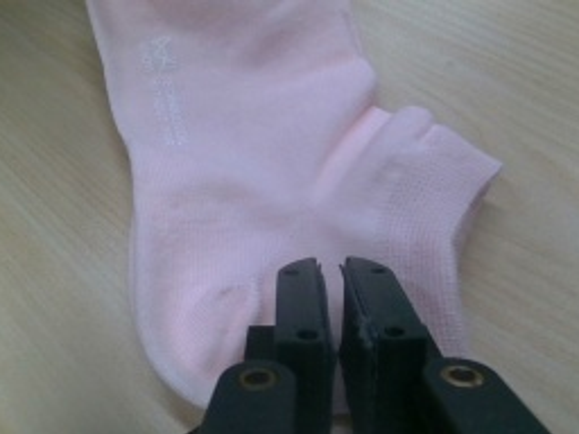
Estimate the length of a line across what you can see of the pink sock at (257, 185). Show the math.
Actual size ≈ 8.5 cm
Edge pixels: (135, 204), (479, 152)
Size in pixels = sqrt((479 - 135)^2 + (204 - 152)^2) = 348 px
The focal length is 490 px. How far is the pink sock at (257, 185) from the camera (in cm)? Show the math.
Distance from the camera = focal length * actual size / size in pixels = 490 * 8.5 / 348 = 12.0 cm
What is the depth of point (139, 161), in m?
0.14
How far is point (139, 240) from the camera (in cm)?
11.5
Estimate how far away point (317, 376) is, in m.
0.07
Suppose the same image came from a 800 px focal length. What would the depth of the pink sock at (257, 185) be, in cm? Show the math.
Distance from the camera = focal length * actual size / size in pixels = 800 * 8.5 / 348 = 19.5 cm
